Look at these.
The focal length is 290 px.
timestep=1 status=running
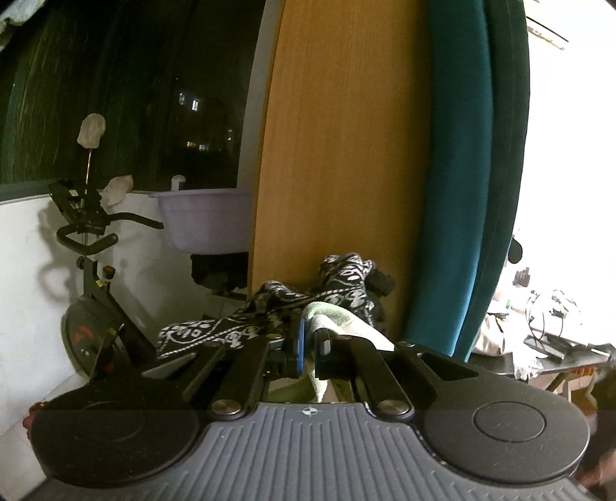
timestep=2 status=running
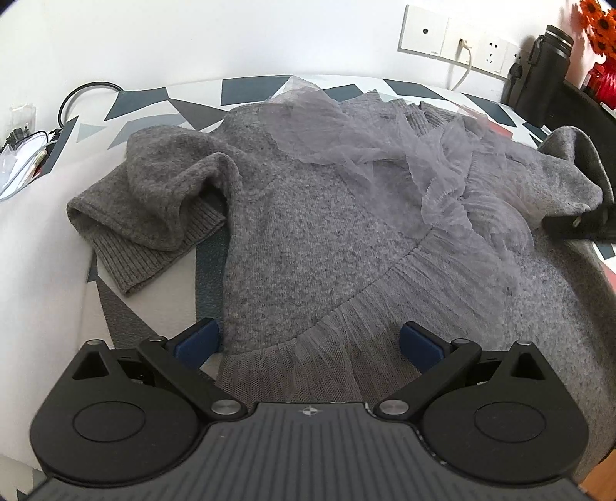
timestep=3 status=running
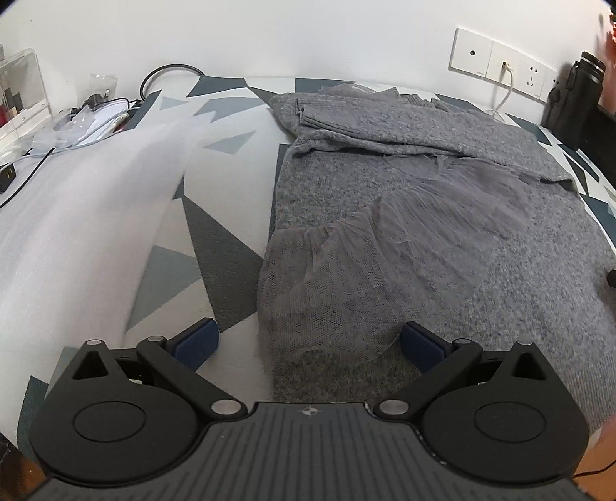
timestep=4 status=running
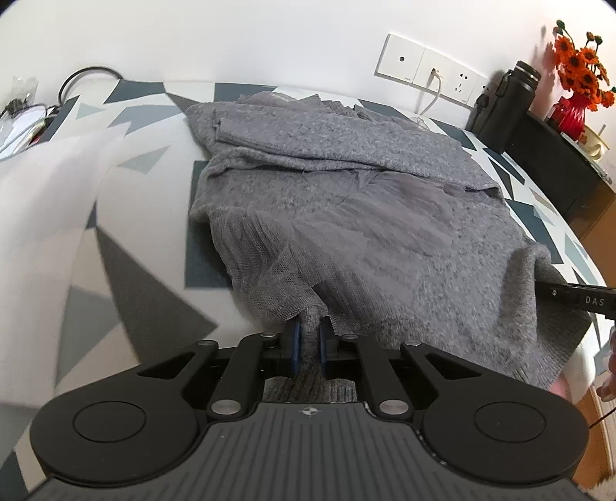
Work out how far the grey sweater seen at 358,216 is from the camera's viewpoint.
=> Maybe 22.0 cm.
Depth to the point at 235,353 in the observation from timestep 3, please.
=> That's 14.2 cm.
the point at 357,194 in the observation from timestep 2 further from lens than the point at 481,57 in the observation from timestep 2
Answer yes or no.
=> no
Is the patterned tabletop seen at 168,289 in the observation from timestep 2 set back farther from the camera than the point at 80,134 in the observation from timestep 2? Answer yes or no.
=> no
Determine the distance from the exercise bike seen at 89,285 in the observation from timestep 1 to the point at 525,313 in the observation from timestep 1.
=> Close to 159.3 cm.
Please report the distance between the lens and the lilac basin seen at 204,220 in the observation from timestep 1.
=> 69.4 cm from the camera.
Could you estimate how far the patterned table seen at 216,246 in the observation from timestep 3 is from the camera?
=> Approximately 18.9 cm.
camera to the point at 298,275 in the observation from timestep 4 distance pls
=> It's 16.5 cm away.
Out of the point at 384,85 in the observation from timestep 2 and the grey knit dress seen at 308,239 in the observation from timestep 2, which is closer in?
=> That's the grey knit dress seen at 308,239 in the observation from timestep 2.
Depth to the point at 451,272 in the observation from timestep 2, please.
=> 17.6 cm, roughly.
